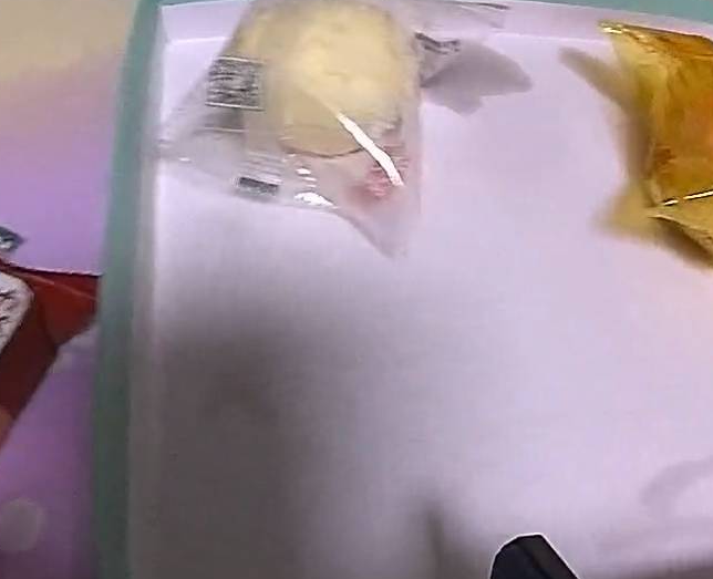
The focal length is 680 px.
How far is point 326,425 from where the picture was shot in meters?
0.166

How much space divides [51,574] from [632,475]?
0.485 feet

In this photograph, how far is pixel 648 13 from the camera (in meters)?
0.270

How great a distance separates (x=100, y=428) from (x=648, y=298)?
16.1cm

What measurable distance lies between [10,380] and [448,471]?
110 mm

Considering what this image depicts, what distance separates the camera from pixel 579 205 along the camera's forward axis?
21.7 centimetres

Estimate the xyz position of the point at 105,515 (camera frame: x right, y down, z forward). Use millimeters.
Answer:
(-50, 46, 127)

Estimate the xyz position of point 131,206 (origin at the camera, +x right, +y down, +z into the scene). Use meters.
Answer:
(-0.060, -0.023, 0.176)

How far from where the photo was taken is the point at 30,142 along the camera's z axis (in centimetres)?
21.4

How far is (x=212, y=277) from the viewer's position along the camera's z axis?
187 millimetres

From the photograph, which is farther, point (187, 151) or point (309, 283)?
point (187, 151)

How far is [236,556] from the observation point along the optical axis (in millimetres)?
145

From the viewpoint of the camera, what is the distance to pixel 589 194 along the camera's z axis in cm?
22.0

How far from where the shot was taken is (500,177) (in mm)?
219

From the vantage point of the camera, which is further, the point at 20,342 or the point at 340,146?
the point at 340,146

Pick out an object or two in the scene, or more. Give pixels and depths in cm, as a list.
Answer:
- tray (117,267): 16.0 cm

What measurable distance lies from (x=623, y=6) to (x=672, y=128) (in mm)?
94

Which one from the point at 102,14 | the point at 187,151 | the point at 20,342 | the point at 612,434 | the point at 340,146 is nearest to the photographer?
the point at 20,342
